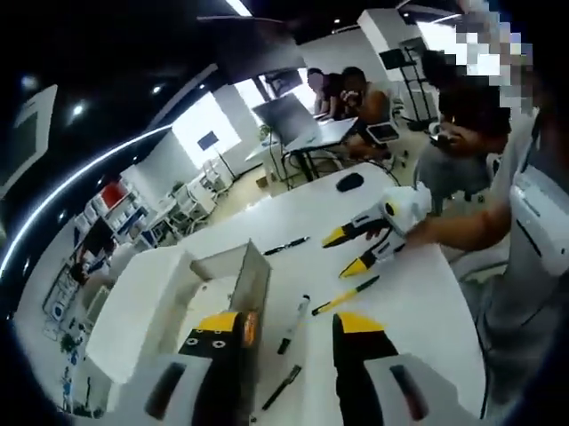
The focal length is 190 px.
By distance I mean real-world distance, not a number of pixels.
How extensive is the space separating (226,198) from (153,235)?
1.903 meters

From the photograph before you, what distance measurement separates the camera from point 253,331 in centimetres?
16.7

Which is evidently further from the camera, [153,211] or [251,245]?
[153,211]

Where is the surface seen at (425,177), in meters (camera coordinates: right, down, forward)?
(0.635, -0.224, 0.680)

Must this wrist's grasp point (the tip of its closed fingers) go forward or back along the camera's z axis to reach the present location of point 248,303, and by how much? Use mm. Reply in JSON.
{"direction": "forward", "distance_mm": 65}

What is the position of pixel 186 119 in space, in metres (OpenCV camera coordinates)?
(-2.641, -2.744, 3.770)

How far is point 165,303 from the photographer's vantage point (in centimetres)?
19.6

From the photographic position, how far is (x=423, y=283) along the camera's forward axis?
25.9 cm

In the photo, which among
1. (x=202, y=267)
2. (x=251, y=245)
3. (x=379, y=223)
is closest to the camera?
(x=251, y=245)

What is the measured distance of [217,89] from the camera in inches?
134.31

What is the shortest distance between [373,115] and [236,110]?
3446mm

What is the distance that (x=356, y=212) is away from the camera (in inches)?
19.49

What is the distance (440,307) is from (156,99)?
14.800 feet

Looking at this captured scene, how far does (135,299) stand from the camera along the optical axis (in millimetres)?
185

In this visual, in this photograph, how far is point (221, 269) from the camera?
0.879ft

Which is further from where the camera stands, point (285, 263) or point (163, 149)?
point (163, 149)

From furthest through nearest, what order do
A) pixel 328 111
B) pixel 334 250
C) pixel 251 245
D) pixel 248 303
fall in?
1. pixel 328 111
2. pixel 334 250
3. pixel 251 245
4. pixel 248 303

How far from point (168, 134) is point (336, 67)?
4613mm

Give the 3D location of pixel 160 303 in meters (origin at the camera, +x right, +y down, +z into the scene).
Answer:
(-0.163, 0.099, 0.184)

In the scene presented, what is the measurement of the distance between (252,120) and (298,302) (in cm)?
449.8

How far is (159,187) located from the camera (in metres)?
4.717

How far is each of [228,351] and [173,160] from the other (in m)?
5.624

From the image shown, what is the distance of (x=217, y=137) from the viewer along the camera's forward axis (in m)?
4.074

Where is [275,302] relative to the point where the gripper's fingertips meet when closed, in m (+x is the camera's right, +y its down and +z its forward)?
(-0.027, 0.122, 0.272)

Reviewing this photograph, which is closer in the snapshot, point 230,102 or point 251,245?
point 251,245

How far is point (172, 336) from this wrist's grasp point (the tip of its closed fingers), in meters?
0.190

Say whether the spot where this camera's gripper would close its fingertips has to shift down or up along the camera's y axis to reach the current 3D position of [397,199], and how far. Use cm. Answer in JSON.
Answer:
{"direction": "up", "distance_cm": 9.0}
